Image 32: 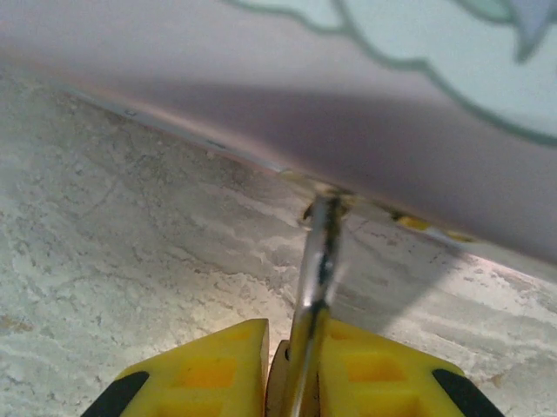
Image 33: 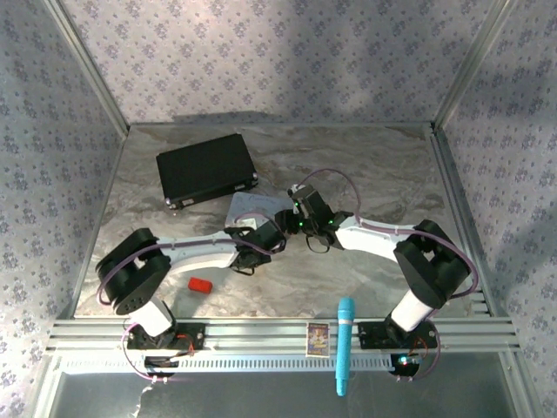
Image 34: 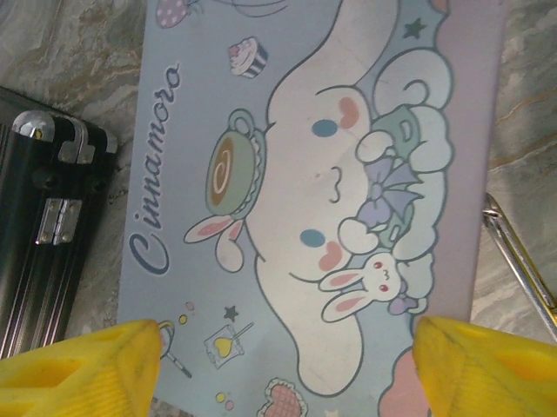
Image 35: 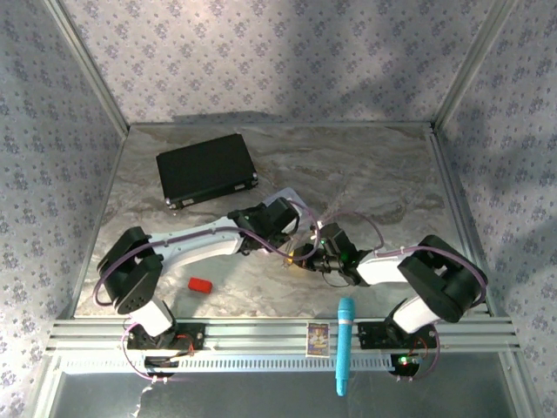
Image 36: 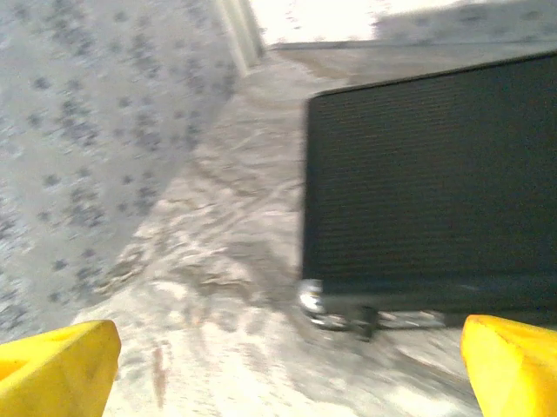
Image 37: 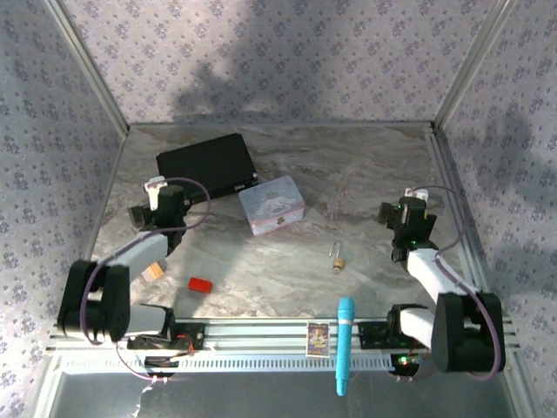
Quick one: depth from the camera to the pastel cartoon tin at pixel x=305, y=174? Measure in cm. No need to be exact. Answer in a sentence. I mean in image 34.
The camera's distance to the pastel cartoon tin at pixel x=305, y=174 comes out to 11cm.

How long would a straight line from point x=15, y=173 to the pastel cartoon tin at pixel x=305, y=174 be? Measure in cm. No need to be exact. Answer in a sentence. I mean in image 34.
The segment joining point x=15, y=173 and the pastel cartoon tin at pixel x=305, y=174 has a length of 19cm.

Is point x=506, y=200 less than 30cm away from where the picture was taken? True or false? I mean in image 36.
true

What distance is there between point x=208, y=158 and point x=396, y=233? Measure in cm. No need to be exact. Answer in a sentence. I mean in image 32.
The estimated distance from point x=396, y=233 to point x=208, y=158 is 6cm.

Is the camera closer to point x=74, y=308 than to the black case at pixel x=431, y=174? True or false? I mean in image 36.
false

